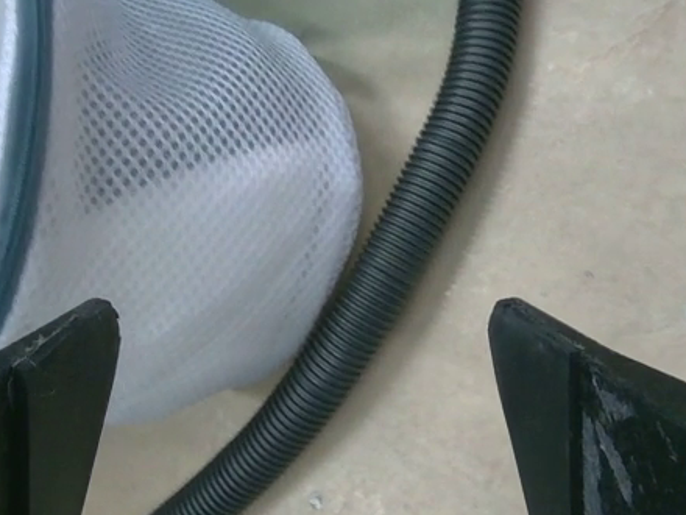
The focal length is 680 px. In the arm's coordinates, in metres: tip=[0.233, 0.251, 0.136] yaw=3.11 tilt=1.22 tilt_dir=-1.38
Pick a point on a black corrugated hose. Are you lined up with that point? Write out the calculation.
Black corrugated hose: at (286, 425)
Going straight down, the gripper lands at: (477, 356)
Offset right in the image ≈ -0.069 m
Offset up in the image ≈ -0.025 m
Image right, in the arm's axes = (cos(yaw), sin(yaw)) = (cos(3.11), sin(3.11)) = (-1.000, 0.032)
Image up, in the arm's axes = (-sin(yaw), cos(yaw)) = (-0.032, -1.000)
Move = offset right × image right + offset up × image up = -0.069 × (-1.000, 0.032) + (-0.025) × (-0.032, -1.000) = (0.070, 0.023) m
New position = tip + move = (0.233, 0.251) + (0.070, 0.023) = (0.303, 0.274) m
Length of the move = √(0.070² + 0.023²) = 0.074 m
Lined up (within 0.02 m)? 0.074 ≥ 0.02, so no
